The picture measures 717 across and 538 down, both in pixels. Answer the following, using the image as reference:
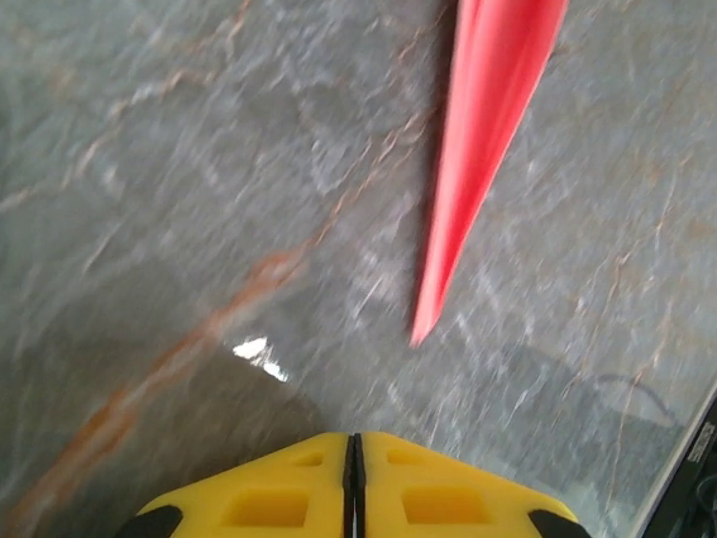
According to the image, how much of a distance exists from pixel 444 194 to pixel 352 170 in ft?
0.087

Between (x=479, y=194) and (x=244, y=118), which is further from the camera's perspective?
(x=479, y=194)

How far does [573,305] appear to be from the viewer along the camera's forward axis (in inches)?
6.59

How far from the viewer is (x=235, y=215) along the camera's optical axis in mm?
76

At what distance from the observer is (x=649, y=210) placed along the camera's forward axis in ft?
0.695

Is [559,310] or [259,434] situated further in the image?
[559,310]

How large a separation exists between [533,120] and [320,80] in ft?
0.244

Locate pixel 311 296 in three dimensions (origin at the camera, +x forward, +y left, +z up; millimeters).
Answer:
(88, 8, -5)

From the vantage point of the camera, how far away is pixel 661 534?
0.915ft

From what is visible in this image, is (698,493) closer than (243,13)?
No

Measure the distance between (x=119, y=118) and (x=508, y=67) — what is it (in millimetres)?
93

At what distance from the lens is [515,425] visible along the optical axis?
0.149 m

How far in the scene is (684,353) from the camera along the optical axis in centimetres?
28.4

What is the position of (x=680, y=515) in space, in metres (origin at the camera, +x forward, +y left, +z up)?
(0.293, -0.189, -0.145)

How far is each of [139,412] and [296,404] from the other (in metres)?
0.028

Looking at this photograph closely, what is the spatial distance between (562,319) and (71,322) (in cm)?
14.5

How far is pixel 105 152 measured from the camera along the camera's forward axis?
6.2 centimetres

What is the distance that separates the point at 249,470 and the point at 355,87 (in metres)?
0.067

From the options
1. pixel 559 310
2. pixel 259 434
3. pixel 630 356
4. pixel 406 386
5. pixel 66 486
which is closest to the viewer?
pixel 66 486

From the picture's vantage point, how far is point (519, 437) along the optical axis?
15.2cm

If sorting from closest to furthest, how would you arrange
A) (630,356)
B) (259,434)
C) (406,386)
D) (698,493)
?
1. (259,434)
2. (406,386)
3. (630,356)
4. (698,493)

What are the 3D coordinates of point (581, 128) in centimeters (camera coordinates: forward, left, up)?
(15.6, -6.9, 4.4)

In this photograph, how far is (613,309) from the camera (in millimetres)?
195
